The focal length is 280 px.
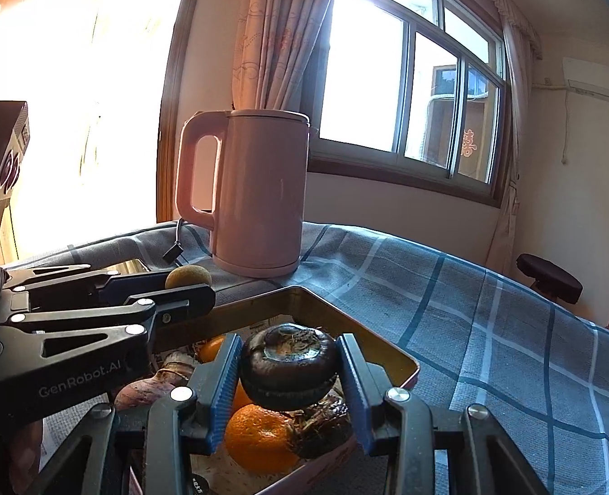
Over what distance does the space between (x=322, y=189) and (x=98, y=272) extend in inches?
44.63

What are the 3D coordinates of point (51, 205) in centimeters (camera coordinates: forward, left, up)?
(79.0, 104.5, 20.5)

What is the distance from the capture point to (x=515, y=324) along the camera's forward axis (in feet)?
0.95

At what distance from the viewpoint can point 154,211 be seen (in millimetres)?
1010

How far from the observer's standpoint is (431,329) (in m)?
0.30

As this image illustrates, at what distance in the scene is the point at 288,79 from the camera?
864mm

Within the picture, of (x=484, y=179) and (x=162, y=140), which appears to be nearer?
(x=162, y=140)

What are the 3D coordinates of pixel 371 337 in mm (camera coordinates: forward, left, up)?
(214, -56, -73)

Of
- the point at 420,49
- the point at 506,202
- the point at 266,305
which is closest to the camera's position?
the point at 266,305

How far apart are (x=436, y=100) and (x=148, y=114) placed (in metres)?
1.58

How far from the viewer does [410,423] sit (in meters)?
0.06

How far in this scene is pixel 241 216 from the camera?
1.195ft

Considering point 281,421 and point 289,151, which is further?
point 289,151

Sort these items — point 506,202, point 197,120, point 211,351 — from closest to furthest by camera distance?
point 211,351, point 197,120, point 506,202

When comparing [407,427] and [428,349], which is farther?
[428,349]

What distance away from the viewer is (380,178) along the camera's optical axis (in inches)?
51.83

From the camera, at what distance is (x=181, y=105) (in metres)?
0.86

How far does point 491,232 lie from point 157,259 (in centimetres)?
237.1

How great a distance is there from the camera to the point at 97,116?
0.77 m

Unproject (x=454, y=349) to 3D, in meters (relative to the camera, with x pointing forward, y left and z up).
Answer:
(0.270, -0.174, -0.113)

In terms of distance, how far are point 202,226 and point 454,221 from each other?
5.731 ft

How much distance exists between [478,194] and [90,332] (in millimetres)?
2163

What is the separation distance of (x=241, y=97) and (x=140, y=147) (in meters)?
0.43
